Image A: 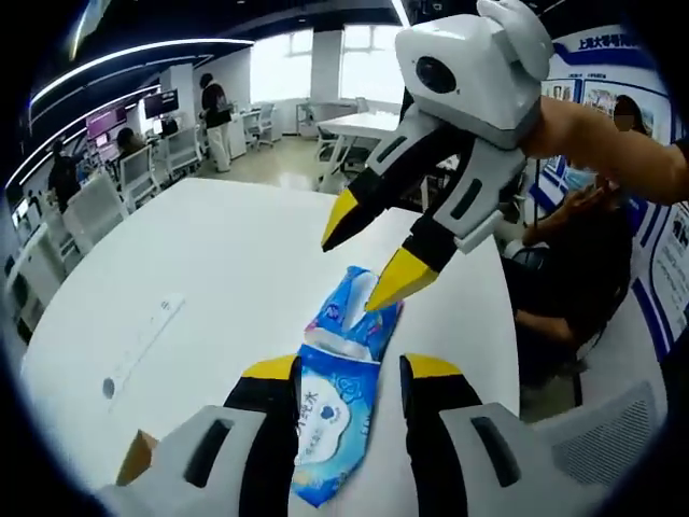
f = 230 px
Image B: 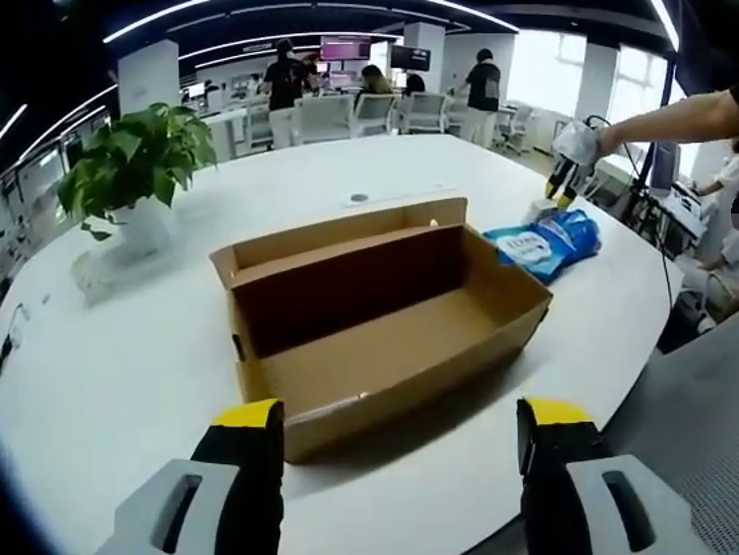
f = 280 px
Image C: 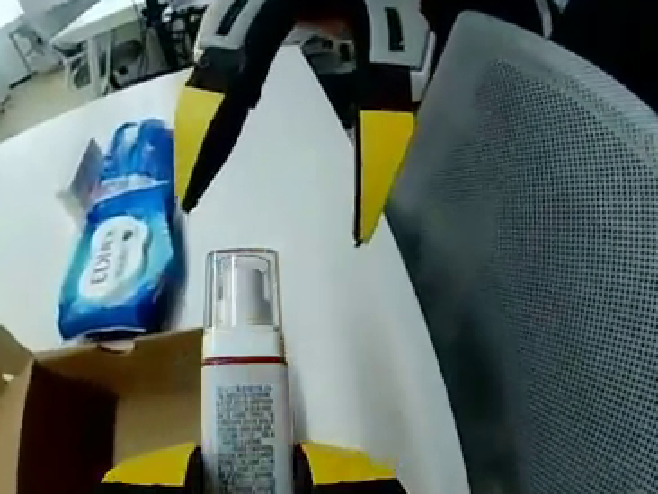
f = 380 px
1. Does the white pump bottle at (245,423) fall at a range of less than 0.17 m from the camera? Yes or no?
Yes
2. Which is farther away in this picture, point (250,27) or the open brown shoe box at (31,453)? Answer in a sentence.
For point (250,27) versus the open brown shoe box at (31,453), the deeper object is the open brown shoe box at (31,453).
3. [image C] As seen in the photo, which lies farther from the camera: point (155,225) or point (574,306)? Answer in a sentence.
Of the pair point (155,225) and point (574,306), the one farther out is point (155,225).
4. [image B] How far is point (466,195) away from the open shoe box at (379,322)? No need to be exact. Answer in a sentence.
A string stretched from point (466,195) to the open shoe box at (379,322) would measure 0.44 m.
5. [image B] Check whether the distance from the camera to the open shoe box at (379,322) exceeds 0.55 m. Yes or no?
No
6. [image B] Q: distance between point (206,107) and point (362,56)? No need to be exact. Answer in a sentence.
The vector from point (206,107) to point (362,56) has a length of 3.24 m.
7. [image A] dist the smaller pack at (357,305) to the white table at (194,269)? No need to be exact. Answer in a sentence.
The estimated distance from the white table at (194,269) to the smaller pack at (357,305) is 0.34 m.
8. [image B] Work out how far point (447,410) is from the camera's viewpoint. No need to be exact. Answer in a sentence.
Relative to the camera, point (447,410) sits at a depth of 0.25 m.
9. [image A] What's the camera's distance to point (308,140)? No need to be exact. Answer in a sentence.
The distance from the camera to point (308,140) is 4.16 m.
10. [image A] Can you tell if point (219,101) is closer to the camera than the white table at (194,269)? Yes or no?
No
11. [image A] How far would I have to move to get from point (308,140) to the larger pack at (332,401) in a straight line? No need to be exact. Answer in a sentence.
Point (308,140) and the larger pack at (332,401) sit about 4.77 m from each other.
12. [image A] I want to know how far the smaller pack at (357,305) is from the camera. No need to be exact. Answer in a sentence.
The image puts the smaller pack at (357,305) at a depth of 0.27 m.
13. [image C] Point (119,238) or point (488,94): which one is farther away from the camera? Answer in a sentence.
Of the two, point (119,238) and point (488,94), the farther is point (119,238).
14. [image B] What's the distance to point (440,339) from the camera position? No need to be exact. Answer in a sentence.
Seen from the camera, point (440,339) lies at a depth of 0.31 m.
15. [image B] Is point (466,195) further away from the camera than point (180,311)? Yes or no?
Yes
